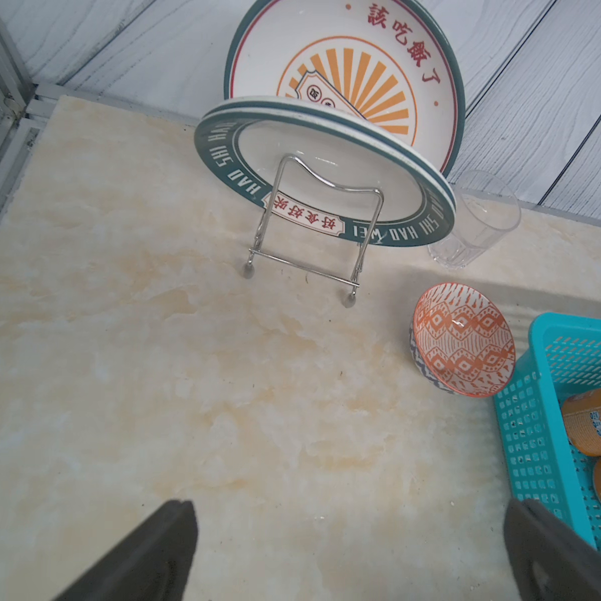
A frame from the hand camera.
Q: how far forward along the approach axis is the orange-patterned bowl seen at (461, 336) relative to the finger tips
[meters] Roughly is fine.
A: 0.27
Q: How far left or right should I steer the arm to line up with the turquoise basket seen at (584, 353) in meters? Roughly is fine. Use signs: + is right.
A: 0.26
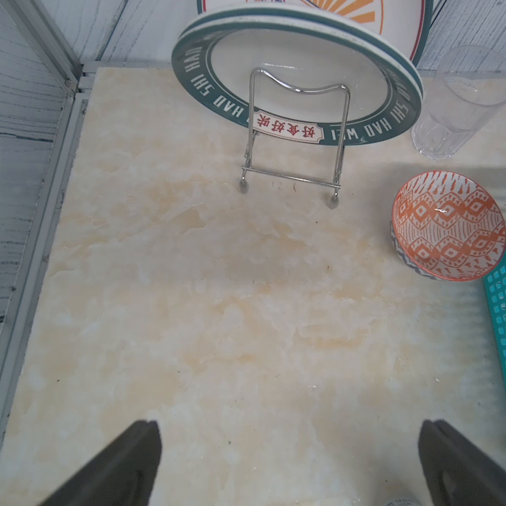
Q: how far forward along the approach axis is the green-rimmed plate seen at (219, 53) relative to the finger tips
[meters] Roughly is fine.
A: 0.20
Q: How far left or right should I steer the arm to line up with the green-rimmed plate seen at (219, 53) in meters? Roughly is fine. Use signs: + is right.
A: -0.05
